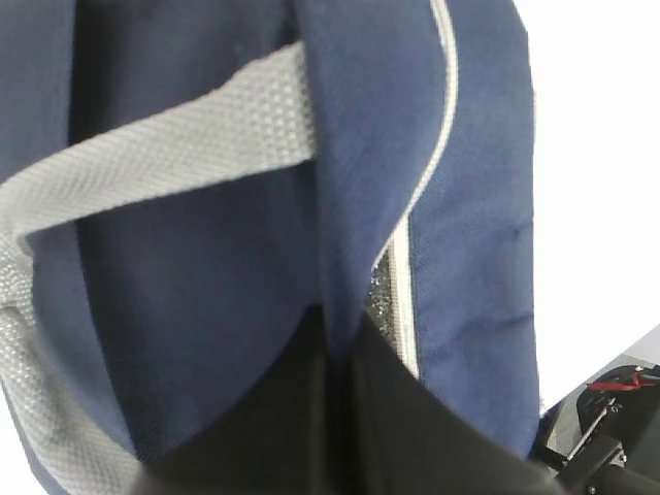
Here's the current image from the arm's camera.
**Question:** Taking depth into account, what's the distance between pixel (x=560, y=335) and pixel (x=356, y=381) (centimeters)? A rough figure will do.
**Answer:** Approximately 51 centimeters.

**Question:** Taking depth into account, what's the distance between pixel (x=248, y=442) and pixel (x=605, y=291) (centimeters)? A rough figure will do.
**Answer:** Approximately 60 centimeters.

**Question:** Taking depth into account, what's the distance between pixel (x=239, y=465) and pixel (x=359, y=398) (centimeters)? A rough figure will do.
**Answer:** Approximately 3 centimeters.

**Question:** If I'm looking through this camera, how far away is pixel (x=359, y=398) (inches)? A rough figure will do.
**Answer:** Approximately 3 inches.

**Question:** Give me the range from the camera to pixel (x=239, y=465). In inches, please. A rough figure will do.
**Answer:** Approximately 2 inches.

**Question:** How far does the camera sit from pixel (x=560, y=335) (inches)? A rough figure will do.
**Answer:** Approximately 21 inches.

